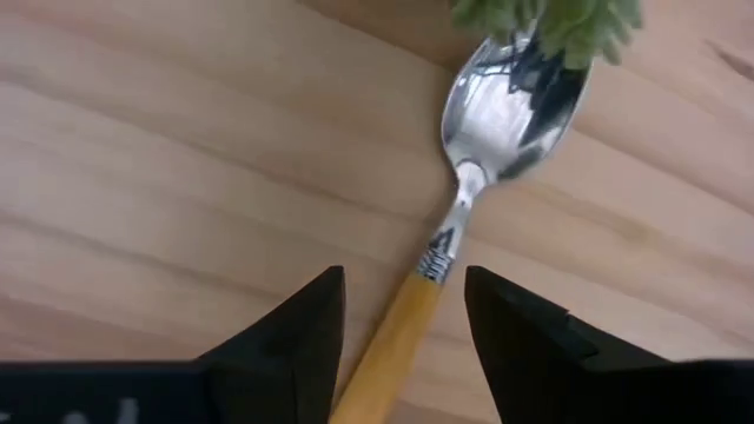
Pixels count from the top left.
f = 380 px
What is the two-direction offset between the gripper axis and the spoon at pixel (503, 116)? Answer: 0.033 m right, then 0.041 m up.
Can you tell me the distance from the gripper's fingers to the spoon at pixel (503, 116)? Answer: 0.063 m.
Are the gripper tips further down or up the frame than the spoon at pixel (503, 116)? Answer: Down.
